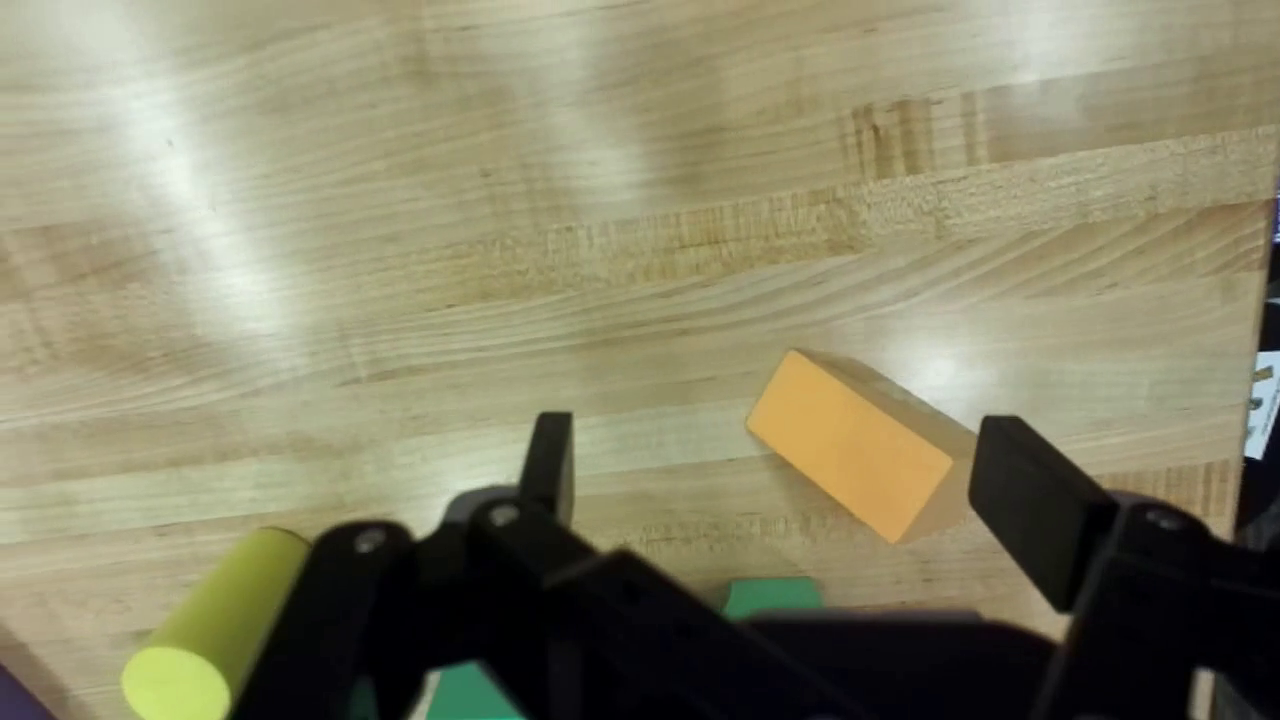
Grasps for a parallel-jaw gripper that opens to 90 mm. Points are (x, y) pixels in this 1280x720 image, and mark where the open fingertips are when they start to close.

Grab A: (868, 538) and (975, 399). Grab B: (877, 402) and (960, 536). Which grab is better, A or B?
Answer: A

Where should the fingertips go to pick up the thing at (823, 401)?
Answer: [[851, 523], [933, 391]]

